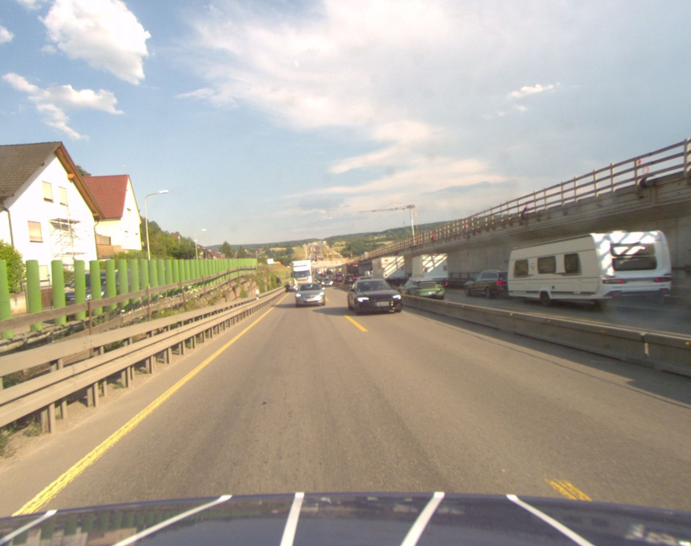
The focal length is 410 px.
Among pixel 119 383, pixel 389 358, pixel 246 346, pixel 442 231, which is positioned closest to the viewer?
pixel 119 383

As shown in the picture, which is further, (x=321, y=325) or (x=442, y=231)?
(x=442, y=231)

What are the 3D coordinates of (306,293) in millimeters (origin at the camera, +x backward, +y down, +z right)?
(-24595, 1241, -2521)

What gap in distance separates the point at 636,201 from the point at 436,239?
28.4m

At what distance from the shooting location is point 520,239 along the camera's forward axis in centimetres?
3162

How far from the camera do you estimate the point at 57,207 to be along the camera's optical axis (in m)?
26.4

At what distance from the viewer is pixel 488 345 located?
981cm

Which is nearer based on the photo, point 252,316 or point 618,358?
point 618,358

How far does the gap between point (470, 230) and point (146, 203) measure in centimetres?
2759

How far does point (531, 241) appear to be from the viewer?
30.9 meters

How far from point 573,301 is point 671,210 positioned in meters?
7.41

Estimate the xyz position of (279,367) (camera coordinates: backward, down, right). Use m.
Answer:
(-7.98, 1.86, -1.36)

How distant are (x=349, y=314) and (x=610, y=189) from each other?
14086 millimetres

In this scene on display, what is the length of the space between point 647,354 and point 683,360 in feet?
1.94

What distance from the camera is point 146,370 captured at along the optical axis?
22.7 feet

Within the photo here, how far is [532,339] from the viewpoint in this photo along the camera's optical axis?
31.5 ft

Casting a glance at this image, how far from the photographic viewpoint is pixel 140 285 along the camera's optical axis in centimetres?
1084

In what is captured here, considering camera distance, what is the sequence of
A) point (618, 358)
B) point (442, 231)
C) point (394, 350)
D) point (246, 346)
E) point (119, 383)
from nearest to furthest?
1. point (119, 383)
2. point (618, 358)
3. point (394, 350)
4. point (246, 346)
5. point (442, 231)

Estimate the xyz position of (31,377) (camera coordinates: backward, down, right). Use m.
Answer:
(-3.90, 1.09, -3.28)

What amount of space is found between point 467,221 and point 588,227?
577 inches

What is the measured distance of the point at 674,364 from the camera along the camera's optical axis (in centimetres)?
619

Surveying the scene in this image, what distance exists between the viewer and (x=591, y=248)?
1439cm

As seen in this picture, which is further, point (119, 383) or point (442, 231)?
point (442, 231)
